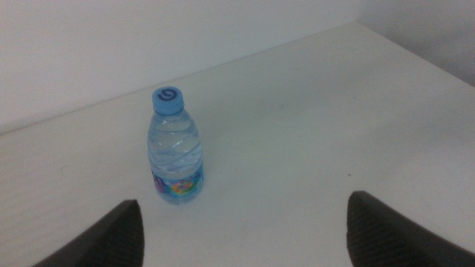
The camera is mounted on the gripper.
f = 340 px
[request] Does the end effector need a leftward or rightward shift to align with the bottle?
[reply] left
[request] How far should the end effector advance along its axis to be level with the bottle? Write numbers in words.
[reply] twenty-four centimetres
